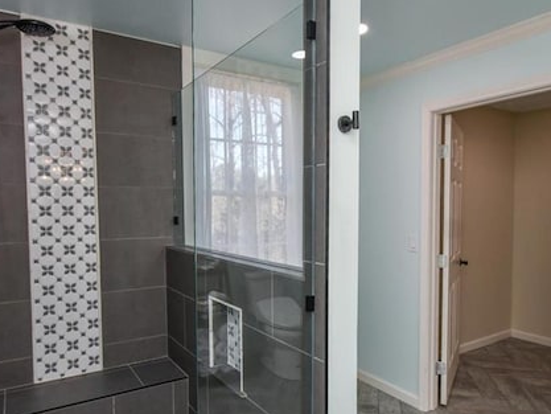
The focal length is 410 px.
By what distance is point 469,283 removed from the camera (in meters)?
3.71

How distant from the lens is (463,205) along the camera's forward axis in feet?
11.8

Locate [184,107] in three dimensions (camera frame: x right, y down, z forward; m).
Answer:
(-0.55, -0.60, 2.53)

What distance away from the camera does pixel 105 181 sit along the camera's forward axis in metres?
2.48

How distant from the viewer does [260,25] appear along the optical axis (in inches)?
60.1

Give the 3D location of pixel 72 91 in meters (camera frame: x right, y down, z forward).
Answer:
(-1.13, -0.64, 2.39)

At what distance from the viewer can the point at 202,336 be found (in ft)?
6.32

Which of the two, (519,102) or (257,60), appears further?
(519,102)

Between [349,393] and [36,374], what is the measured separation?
1893 millimetres

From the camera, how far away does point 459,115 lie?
342 cm

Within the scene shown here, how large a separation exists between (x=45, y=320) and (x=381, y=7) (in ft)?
7.94

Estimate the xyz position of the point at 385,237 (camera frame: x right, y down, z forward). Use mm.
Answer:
(800, 222, 2941)

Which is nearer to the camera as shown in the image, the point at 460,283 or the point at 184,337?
the point at 184,337

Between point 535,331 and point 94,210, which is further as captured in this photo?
point 535,331

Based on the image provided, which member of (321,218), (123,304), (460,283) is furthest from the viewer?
(460,283)

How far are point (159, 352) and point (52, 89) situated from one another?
166cm

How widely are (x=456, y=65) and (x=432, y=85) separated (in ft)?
0.60

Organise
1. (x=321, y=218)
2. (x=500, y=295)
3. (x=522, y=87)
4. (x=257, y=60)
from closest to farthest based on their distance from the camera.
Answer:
(x=321, y=218) → (x=257, y=60) → (x=522, y=87) → (x=500, y=295)

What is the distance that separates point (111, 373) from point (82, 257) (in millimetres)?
701

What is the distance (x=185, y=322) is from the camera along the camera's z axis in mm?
2358

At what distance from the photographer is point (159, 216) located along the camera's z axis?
2.63 meters

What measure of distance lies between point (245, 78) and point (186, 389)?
1.76m

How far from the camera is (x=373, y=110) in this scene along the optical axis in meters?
3.05
